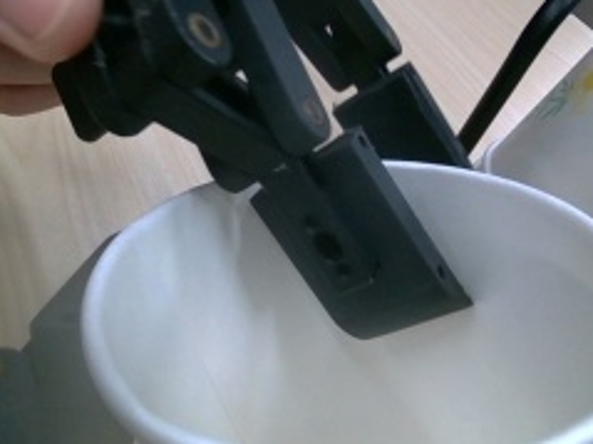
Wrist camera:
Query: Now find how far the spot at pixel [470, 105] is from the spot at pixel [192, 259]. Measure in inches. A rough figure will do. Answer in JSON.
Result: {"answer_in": 12}
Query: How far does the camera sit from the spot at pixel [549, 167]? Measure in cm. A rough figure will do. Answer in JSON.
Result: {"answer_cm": 16}
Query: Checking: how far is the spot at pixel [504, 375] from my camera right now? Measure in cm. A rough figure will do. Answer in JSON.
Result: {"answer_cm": 9}
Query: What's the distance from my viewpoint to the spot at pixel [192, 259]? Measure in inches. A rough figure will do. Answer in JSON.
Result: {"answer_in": 4}
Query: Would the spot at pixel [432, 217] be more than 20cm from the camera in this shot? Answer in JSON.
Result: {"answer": false}
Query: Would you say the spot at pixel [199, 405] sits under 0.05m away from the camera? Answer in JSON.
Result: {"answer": false}
